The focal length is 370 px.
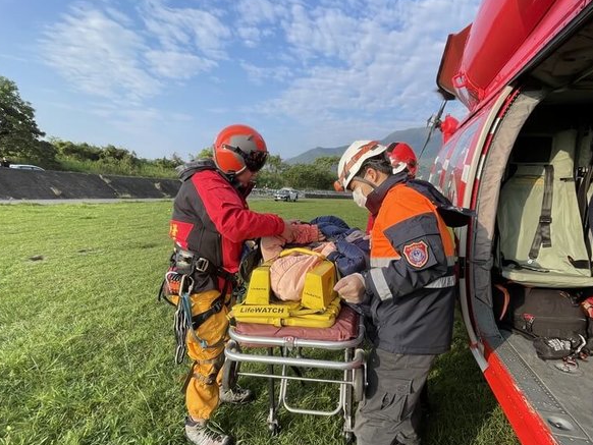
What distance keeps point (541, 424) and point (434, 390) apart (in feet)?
5.60

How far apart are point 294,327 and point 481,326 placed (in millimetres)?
1615

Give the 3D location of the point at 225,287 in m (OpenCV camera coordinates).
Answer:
(-0.53, 0.50, 2.84)

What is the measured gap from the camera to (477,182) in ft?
9.08

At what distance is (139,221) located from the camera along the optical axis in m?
14.8

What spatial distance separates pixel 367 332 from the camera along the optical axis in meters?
2.35

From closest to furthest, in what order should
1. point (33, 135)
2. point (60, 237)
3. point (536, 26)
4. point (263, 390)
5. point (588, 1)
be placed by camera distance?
point (588, 1), point (536, 26), point (263, 390), point (60, 237), point (33, 135)

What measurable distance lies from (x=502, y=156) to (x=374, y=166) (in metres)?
1.23

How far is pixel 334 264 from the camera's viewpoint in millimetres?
2318

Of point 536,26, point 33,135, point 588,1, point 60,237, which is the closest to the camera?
point 588,1

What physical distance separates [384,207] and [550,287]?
2.11 meters

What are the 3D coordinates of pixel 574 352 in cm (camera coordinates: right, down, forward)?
(201, 94, 253)

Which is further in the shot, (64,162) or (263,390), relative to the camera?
(64,162)

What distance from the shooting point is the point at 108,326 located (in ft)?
15.3

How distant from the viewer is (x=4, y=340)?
4236mm

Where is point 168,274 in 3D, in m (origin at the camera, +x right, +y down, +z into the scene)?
(-0.96, 0.40, 2.85)

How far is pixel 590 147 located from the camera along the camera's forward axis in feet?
12.2

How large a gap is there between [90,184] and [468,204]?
90.2 ft

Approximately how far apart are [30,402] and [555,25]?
450 centimetres

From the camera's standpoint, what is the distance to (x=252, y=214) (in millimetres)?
2570

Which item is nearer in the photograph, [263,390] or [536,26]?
[536,26]

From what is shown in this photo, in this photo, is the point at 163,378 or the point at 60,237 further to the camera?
the point at 60,237

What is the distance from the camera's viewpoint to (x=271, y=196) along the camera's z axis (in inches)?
1520
